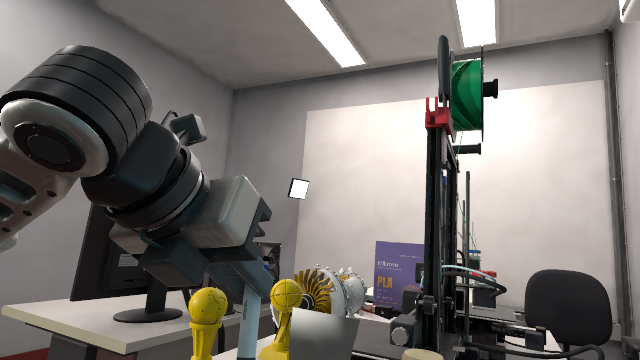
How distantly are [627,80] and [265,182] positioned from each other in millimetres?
3241

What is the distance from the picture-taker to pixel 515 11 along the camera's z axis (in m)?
2.669

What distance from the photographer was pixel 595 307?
6.913 ft

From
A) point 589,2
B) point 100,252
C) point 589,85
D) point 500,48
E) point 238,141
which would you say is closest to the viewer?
point 100,252

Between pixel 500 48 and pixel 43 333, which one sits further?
pixel 500 48

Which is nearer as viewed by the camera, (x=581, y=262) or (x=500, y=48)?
(x=581, y=262)

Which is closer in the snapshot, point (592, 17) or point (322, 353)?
point (322, 353)

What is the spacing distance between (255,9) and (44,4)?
5.046 feet

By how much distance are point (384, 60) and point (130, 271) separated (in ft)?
10.159

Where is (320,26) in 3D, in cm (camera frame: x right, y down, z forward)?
(0.4, -126.7, 295.9)

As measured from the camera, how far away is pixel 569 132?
2812mm

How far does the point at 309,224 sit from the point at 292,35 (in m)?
1.822

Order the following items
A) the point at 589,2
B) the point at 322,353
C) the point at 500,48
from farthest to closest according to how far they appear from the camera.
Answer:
the point at 500,48
the point at 589,2
the point at 322,353

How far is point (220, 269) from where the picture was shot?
32.3 cm

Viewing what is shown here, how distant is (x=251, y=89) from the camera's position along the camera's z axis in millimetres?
4392

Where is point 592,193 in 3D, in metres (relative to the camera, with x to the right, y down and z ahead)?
(2.034, 0.101, 2.677)

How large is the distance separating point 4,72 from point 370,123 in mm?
2892

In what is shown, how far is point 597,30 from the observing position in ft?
9.251

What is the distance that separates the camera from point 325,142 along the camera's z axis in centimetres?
378.0

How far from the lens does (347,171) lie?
3606 mm

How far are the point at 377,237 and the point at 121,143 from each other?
3.260 meters

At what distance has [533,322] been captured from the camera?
2.227 metres

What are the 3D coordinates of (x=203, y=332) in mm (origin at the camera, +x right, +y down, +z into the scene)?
(-197, 257, 605)
